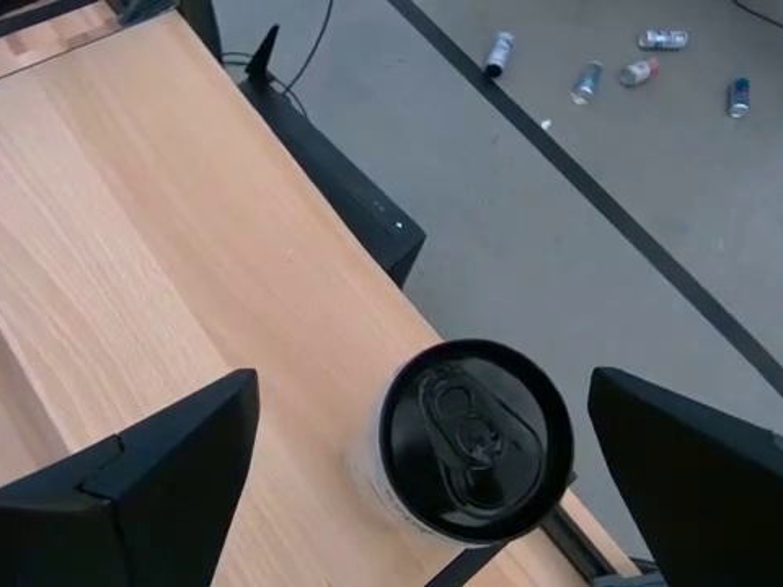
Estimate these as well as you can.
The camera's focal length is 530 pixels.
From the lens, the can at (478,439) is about 14.5 cm away.
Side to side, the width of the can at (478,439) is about 5.4 cm.
